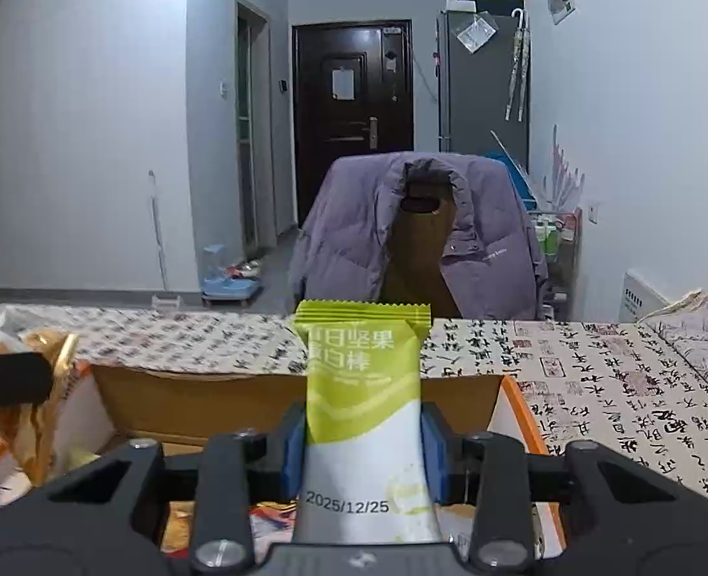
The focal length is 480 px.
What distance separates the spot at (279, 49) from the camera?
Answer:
13.2 ft
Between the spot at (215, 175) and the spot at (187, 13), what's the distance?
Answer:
3.5 ft
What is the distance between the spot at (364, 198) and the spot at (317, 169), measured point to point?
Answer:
11.9 ft
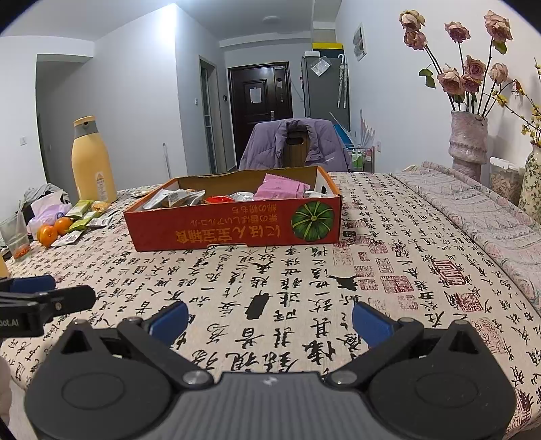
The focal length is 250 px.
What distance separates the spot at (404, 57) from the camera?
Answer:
3.2 ft
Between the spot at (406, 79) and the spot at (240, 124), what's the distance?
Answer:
12.7 ft
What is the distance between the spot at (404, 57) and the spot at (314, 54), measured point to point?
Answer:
6.2 ft
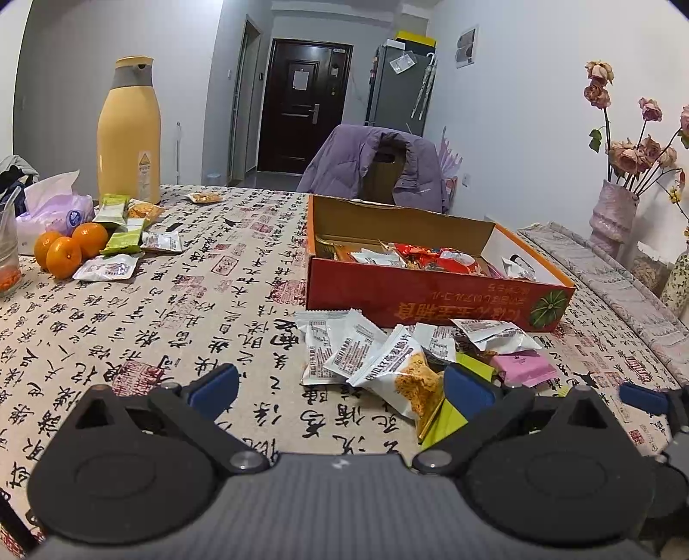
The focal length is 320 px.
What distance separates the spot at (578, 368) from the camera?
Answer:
1.0 ft
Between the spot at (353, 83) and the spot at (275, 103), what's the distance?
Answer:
3.8 ft
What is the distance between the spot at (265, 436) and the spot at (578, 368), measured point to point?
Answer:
1.1 ft
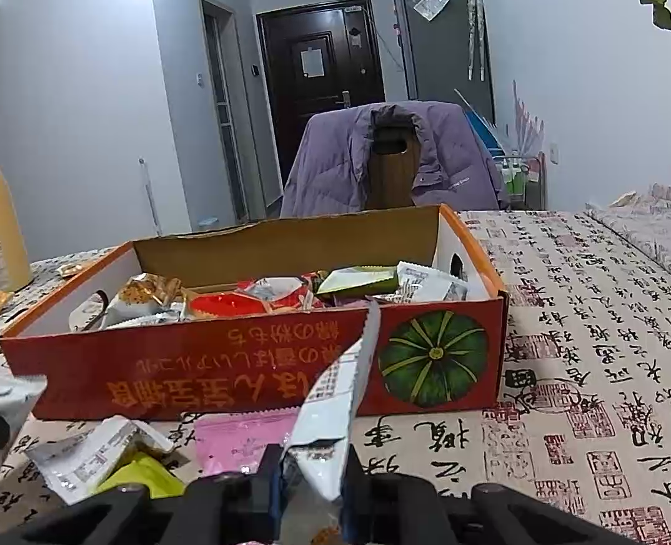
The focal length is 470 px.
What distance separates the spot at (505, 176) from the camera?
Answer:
6.0 ft
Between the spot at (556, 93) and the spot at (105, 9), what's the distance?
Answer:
8.6 ft
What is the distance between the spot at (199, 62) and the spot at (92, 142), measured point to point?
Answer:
3.3 ft
